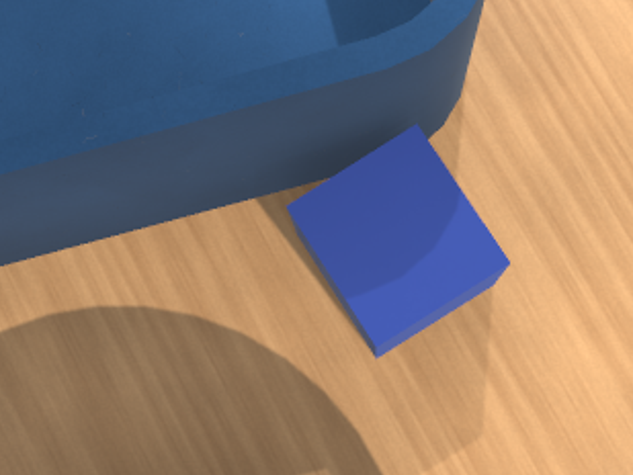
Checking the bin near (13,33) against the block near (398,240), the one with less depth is the block.
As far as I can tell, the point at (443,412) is eleven inches from the camera.
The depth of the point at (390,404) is eleven inches.
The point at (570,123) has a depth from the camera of eleven inches.
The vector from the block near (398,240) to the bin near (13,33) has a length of five inches.
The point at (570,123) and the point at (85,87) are five inches apart.
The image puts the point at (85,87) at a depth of eleven inches.
